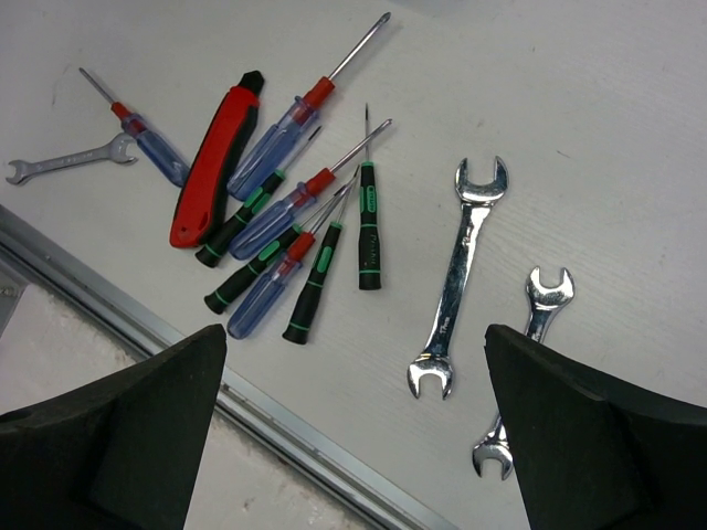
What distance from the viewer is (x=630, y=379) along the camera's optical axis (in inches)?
11.41

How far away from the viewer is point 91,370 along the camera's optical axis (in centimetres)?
38.2

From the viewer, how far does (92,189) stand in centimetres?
39.7

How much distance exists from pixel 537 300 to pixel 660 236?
0.091 metres

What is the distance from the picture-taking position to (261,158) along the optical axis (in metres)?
0.342

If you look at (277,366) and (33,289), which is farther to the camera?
(33,289)

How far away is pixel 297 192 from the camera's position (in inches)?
13.23

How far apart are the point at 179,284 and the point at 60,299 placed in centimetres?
12.3

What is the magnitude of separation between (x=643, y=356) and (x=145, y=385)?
30.9cm

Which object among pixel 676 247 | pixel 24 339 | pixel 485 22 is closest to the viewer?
pixel 676 247

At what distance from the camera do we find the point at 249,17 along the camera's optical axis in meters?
0.368

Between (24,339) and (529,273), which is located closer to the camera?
(529,273)

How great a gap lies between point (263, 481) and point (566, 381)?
311 millimetres

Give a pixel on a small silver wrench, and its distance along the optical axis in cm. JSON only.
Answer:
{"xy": [65, 162], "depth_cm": 40.2}

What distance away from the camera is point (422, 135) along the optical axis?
330 millimetres

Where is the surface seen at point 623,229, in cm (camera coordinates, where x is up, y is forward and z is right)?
(2.7, 29.5, 18.2)

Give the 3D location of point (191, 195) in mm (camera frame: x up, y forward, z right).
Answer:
(58, 351, -136)

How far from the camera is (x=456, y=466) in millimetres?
313
